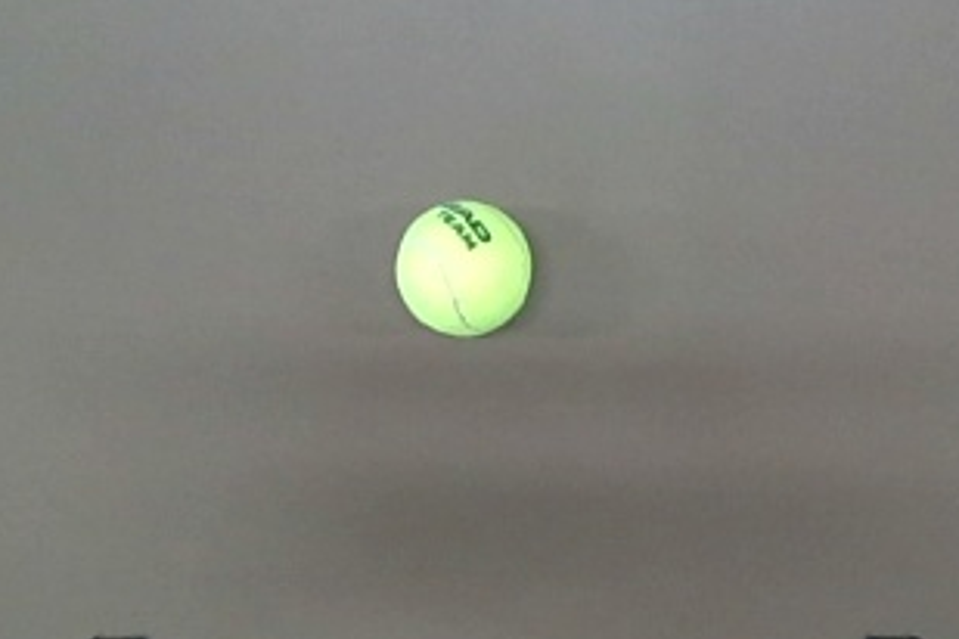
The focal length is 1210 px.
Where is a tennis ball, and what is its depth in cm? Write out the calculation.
Pixel: (463, 268)
Endpoints: (395, 268), (532, 268)
Apparent span = 532 − 395 = 137 px
Actual span ≈ 6.5 cm
Depth = focal length × actual span ÷ apparent span = 1210 × 6.5 ÷ 137 = 57.4 cm
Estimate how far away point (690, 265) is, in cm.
61.8
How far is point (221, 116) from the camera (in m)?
0.610
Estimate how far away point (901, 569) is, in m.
0.636
